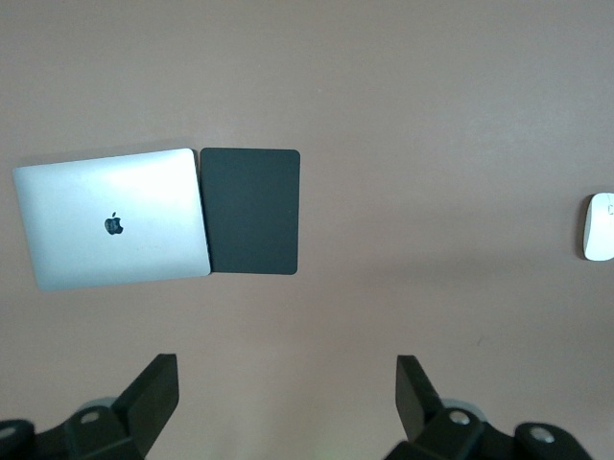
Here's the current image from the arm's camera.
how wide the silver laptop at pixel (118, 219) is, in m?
0.209 m
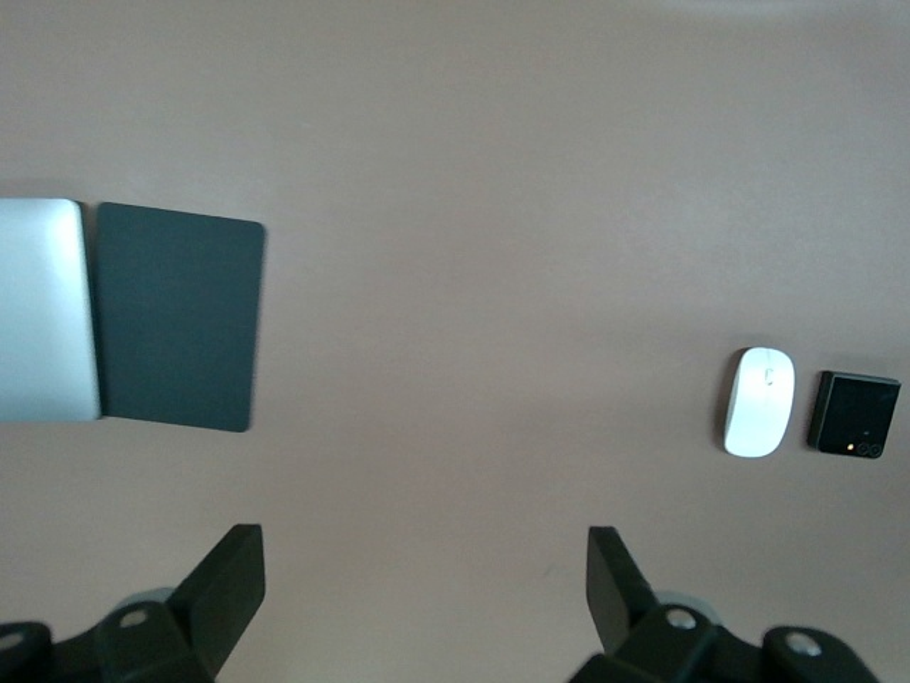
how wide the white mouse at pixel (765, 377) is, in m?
0.060 m
